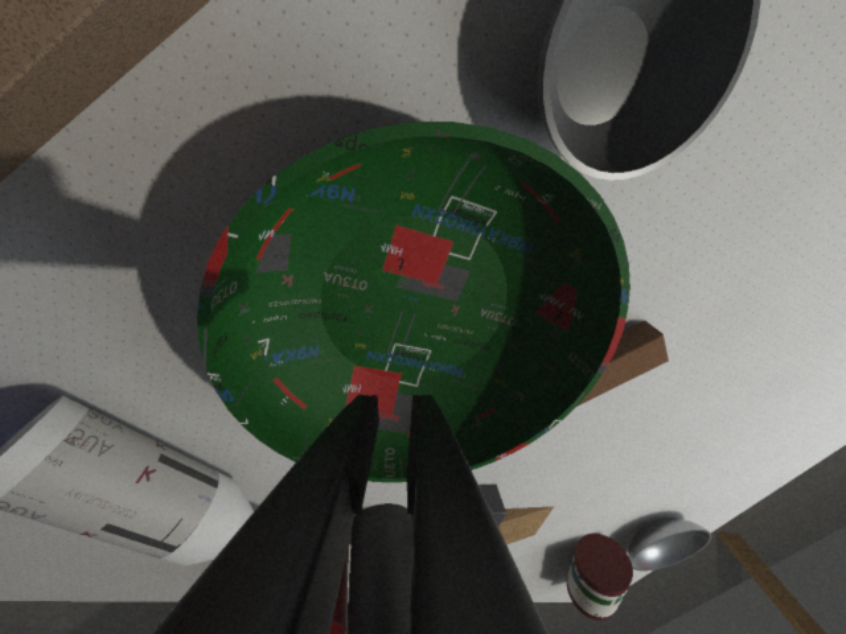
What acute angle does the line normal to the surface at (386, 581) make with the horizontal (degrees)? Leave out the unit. 1
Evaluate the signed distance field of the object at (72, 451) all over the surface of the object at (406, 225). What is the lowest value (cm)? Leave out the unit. 9.5
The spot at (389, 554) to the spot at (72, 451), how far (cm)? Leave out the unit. 24.5
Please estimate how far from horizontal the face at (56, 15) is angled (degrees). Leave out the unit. 0
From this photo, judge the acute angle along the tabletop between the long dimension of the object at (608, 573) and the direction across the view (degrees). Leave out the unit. 83
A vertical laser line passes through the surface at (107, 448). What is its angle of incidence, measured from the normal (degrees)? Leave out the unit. 87
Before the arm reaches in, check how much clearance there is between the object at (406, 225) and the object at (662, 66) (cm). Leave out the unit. 0.8
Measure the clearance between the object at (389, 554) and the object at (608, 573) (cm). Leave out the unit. 23.4
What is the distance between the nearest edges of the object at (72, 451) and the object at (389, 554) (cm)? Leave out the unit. 7.2
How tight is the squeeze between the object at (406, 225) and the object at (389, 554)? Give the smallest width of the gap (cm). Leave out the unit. 12.4
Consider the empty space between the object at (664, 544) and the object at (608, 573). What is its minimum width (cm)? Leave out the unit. 1.5
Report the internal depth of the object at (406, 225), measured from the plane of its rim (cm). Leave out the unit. 5.3
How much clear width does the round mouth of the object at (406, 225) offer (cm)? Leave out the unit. 20.6
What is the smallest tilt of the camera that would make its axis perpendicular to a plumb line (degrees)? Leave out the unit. 57
